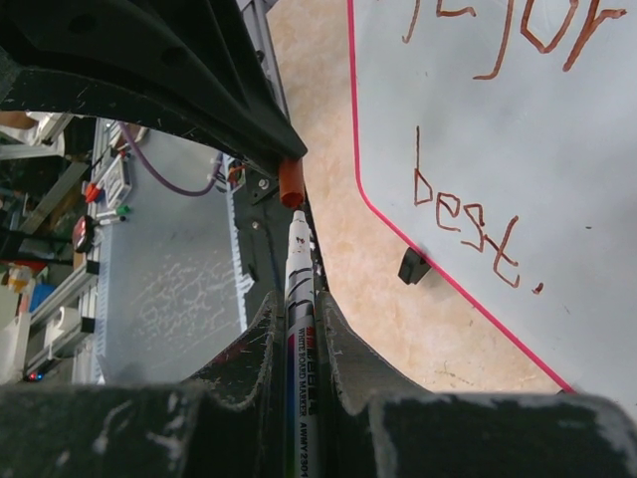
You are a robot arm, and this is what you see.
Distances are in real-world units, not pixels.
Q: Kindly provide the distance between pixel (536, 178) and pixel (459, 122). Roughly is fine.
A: About 2 inches.
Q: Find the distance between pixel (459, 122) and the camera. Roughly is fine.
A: About 10 inches.
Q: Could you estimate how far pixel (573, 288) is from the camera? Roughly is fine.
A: About 9 inches.
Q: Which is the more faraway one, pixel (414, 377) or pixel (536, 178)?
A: Pixel (414, 377).
